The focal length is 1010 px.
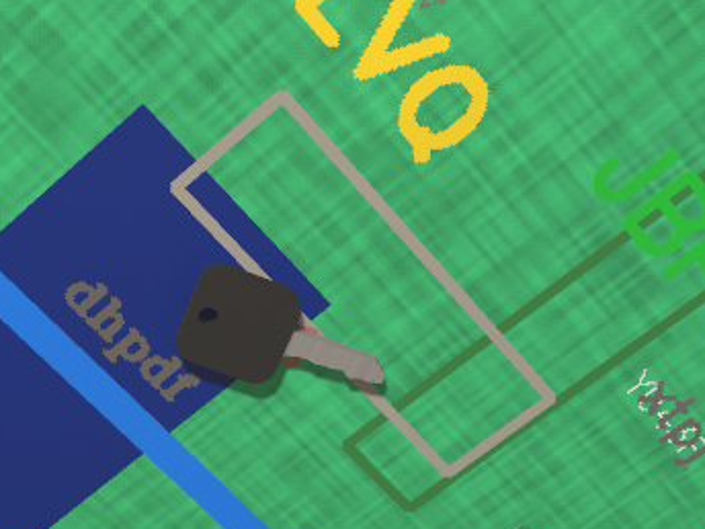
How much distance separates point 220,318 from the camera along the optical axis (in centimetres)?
19.7

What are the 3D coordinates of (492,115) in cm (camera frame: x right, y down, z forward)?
(2.6, -2.8, 19.0)

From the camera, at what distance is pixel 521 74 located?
188 millimetres

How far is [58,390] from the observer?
203 millimetres

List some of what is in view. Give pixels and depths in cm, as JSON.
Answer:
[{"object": "key", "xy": [259, 331], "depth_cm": 19.8}]

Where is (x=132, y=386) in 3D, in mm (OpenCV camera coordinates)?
(-45, 25, 204)

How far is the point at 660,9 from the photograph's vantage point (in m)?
0.186

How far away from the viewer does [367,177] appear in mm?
192

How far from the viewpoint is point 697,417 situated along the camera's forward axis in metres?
0.219

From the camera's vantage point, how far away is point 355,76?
0.607 feet

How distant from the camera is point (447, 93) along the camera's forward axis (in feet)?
0.616
